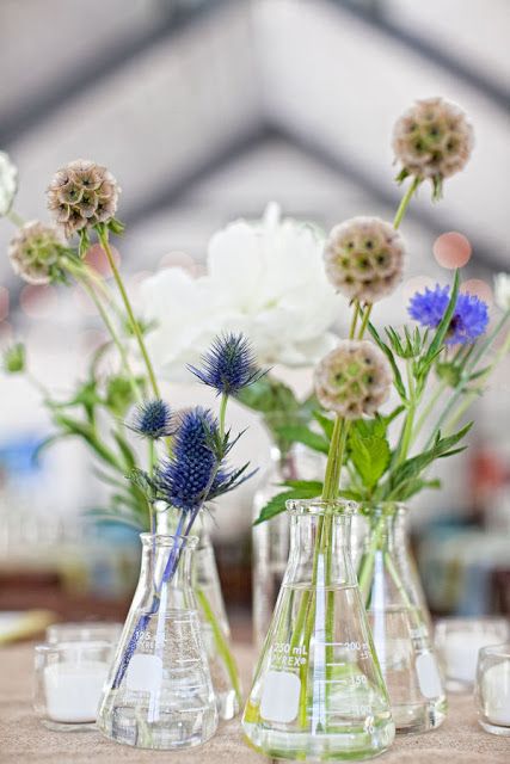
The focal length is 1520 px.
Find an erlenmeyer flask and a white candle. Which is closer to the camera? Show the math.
Erlenmeyer flask: at (319, 653), depth ≈ 84.9 cm
White candle: at (74, 690), depth ≈ 93.8 cm
Depths: 84.9 < 93.8
Closer: erlenmeyer flask
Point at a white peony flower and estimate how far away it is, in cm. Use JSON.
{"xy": [247, 296], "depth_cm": 100.5}
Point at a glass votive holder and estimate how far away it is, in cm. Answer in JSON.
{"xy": [71, 683], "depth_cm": 93.9}
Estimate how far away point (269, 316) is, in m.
0.98
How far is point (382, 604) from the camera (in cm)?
93.4
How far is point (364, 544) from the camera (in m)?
0.96
